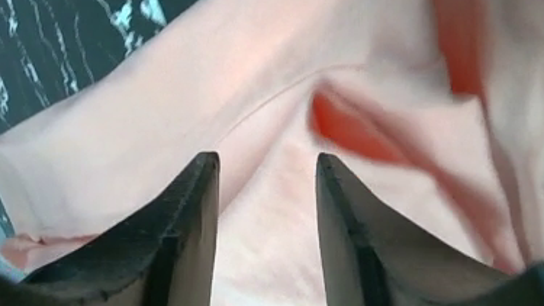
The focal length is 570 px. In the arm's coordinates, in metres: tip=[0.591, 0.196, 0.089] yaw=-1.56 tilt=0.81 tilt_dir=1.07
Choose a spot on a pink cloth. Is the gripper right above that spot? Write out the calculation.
Pink cloth: at (422, 35)
Spot straight below the gripper: (378, 90)
Error right in the picture ~ 0.013 m
Error up in the picture ~ 0.023 m
Picture right, in the arm's axes = (cos(yaw), sin(yaw)) = (cos(-1.56), sin(-1.56)) = (0.011, -1.000)
Picture up, in the arm's axes = (-sin(yaw), cos(yaw)) = (1.000, 0.011)
Move = error right * picture right + error up * picture up = 0.013 * (0.011, -1.000) + 0.023 * (1.000, 0.011) = (0.023, -0.013) m
Goal = tip + move = (0.591, 0.196) + (0.023, -0.013) = (0.614, 0.183) m
Distance to move = sqrt(0.023**2 + (-0.013)**2) = 0.026 m
Lined up (within 0.02 m)? 0.026 >= 0.02, so no
